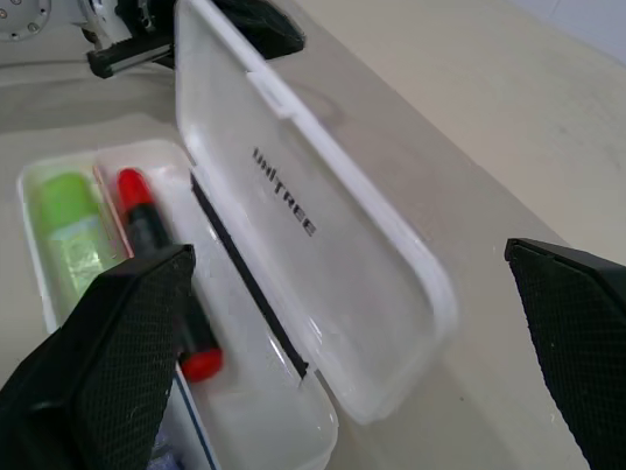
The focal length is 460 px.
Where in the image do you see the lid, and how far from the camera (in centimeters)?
(299, 221), 18.7 centimeters

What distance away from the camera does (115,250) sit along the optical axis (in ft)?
0.757

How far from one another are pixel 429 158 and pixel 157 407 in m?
0.306

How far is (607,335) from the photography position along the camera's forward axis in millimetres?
68

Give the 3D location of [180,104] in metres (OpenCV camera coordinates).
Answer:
(-0.076, -0.075, 0.261)

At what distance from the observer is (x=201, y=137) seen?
0.255 metres

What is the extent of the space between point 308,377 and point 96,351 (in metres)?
0.157

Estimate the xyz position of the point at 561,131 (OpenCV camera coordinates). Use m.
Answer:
(0.235, -0.098, 0.427)

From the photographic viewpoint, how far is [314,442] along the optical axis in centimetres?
19.1

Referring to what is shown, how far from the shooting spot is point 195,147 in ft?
0.866

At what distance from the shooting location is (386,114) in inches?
15.00

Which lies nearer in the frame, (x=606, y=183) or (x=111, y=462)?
(x=111, y=462)

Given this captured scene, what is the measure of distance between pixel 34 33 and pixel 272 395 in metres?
0.267

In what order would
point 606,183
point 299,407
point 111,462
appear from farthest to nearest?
point 606,183 → point 299,407 → point 111,462

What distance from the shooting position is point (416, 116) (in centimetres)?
38.9

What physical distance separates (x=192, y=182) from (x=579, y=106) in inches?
16.59

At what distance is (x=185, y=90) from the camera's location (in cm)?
24.8

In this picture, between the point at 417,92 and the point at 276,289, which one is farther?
the point at 417,92
